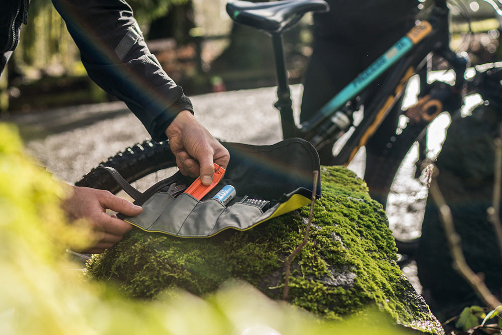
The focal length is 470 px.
Query: Camera-to-orange tool range? Use a full sentence.
Result: The orange tool is at a depth of 937 mm.
Query: Determine the physical width of the seatpost. Use a full sentence.
Result: The real width of the seatpost is roughly 37 mm.
Query: Which of these two is further from the camera: the seatpost, the twig at [304, 238]? Use a full sentence.
Result: In this photo, of the seatpost and the twig at [304, 238], the more distant one is the seatpost.
